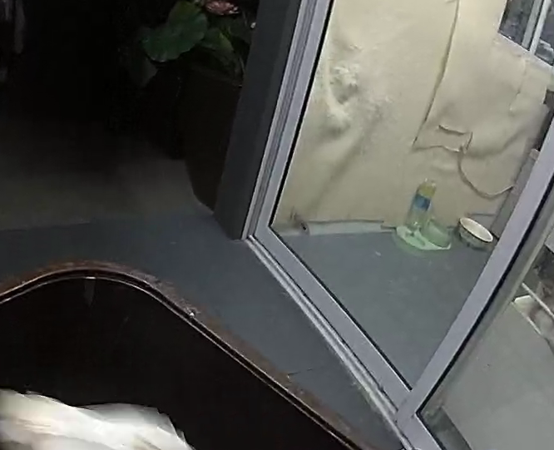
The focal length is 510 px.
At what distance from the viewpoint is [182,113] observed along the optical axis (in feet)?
7.221

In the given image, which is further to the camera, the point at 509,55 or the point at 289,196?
the point at 509,55

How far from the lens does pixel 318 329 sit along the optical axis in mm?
1434

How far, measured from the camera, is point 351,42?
4.963ft

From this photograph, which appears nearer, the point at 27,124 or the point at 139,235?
the point at 139,235

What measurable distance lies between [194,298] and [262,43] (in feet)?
2.587

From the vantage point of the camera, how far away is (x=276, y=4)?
1.417m

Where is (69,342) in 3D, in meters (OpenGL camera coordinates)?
(-0.154, -0.085, -0.351)

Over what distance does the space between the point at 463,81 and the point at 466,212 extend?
70.0cm

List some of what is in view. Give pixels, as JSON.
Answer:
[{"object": "glass door", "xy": [436, 159]}]

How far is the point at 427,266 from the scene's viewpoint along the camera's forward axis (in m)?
1.937

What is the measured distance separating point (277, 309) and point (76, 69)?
8.065 ft

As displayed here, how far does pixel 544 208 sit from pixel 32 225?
145.5 cm

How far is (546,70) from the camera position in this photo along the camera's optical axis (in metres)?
2.227

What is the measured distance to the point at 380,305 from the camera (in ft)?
5.147

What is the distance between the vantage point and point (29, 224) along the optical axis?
1532 mm

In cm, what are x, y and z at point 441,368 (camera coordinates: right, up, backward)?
(38.1, -29.8, -108.1)

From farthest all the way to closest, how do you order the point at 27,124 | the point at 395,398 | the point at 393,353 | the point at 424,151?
the point at 27,124 → the point at 424,151 → the point at 393,353 → the point at 395,398
